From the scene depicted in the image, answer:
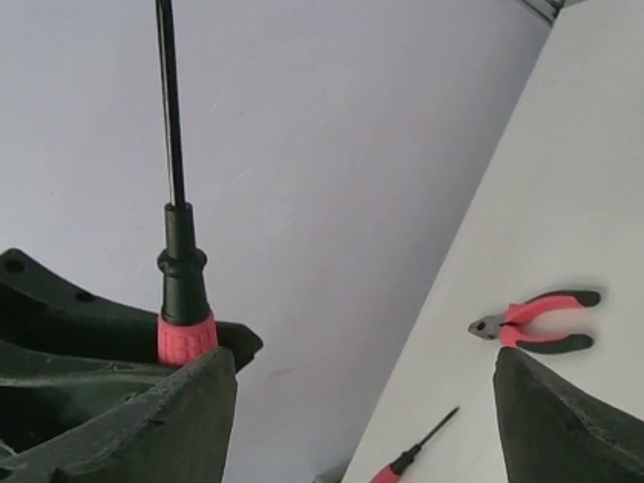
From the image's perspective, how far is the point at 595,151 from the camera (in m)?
0.589

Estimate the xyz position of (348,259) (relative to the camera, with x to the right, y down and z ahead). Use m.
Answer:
(0.037, 0.025, 0.793)

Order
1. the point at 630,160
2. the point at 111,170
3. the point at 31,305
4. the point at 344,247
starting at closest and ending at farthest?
the point at 31,305, the point at 630,160, the point at 111,170, the point at 344,247

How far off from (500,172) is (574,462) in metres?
0.680

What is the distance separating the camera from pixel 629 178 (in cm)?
53.1

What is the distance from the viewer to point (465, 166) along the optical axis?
826 mm

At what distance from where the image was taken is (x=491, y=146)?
83.5cm

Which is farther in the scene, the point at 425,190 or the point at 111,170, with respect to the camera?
the point at 425,190

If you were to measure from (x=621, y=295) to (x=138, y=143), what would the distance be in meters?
0.529

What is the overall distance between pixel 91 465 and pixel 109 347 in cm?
17.8

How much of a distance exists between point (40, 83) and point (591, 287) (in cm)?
59.2

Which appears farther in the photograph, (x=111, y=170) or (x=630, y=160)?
(x=111, y=170)

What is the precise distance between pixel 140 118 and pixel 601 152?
49.6cm

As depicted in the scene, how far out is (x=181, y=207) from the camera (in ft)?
0.646

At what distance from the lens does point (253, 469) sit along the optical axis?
2.600 feet

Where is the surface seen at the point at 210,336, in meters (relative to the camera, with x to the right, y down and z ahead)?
(-0.039, 0.034, 0.217)

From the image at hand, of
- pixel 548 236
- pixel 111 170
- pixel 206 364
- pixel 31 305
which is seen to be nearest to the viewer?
pixel 206 364

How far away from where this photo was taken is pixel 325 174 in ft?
2.526

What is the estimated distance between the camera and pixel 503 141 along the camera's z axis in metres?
0.756

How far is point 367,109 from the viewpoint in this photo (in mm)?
776

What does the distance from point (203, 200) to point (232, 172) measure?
0.157ft

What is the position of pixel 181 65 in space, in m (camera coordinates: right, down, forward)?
(-0.156, -0.197, 0.705)

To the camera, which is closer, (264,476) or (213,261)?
(213,261)
